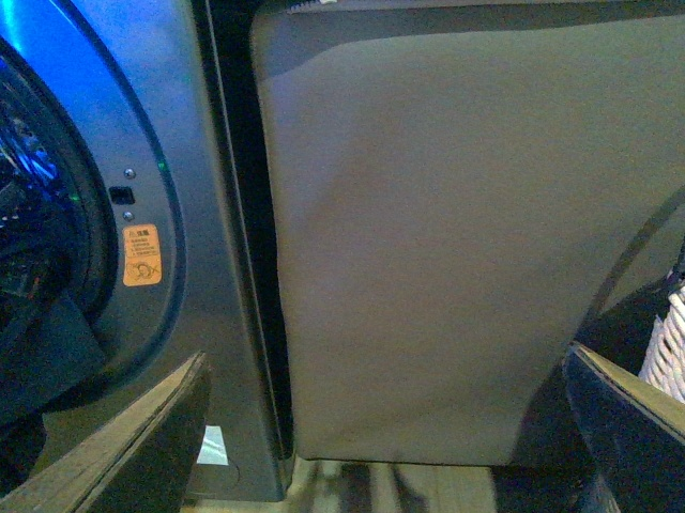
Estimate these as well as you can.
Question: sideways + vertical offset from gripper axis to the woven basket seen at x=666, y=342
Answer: Aligning the claw with the woven basket seen at x=666, y=342 in the end effector's frame takes 20 cm right and 11 cm down.

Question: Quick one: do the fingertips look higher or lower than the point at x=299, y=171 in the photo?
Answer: In the photo, the fingertips appear lower than the point at x=299, y=171.

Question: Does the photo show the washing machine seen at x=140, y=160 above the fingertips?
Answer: Yes.

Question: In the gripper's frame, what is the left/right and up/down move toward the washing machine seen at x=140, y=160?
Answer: To center the washing machine seen at x=140, y=160 on the tool axis, the gripper moves 17 cm left and 3 cm down.

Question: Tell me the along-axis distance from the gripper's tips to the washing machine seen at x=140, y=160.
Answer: Looks like 25 cm.

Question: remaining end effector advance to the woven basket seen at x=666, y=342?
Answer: About 13 cm.

